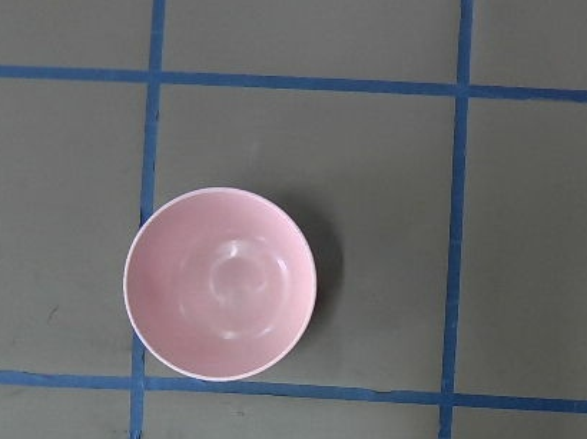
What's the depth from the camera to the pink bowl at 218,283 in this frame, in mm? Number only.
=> 511
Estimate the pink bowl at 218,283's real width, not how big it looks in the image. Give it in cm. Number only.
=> 13.4
